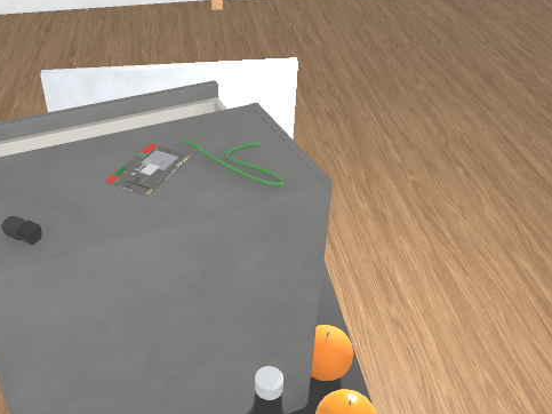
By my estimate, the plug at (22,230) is 557 mm from the camera.
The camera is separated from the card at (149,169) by 668 mm.
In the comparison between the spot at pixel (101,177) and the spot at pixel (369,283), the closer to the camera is the spot at pixel (101,177).
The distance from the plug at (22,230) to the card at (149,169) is 158 mm.
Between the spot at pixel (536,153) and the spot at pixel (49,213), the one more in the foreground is the spot at pixel (49,213).
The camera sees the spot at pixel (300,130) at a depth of 2786 mm.
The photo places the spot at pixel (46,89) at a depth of 1243 mm.
